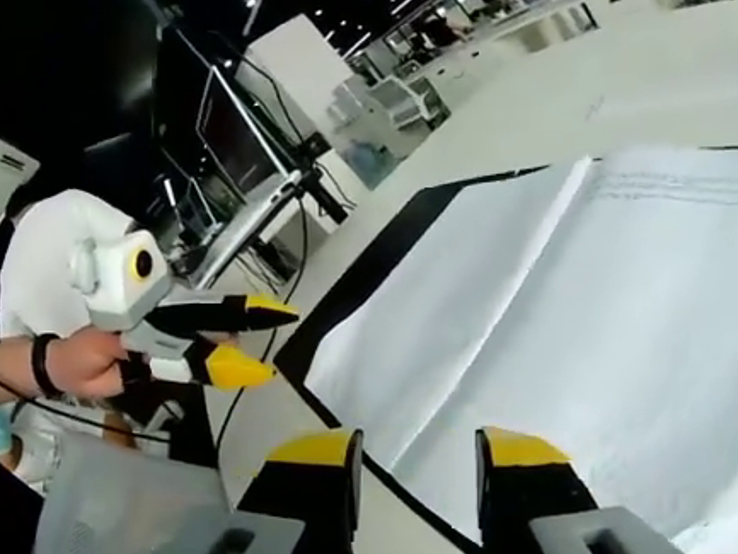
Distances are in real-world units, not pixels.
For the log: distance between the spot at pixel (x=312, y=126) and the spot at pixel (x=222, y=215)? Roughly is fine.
~3.18m.
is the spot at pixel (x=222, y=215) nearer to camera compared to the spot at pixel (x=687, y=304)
No.
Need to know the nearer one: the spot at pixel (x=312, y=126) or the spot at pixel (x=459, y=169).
The spot at pixel (x=459, y=169).
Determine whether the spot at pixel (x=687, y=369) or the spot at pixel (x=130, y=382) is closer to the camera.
The spot at pixel (x=687, y=369).
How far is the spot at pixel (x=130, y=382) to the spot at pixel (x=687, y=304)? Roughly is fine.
~0.41m.
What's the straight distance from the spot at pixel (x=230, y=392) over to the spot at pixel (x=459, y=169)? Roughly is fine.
~0.44m.
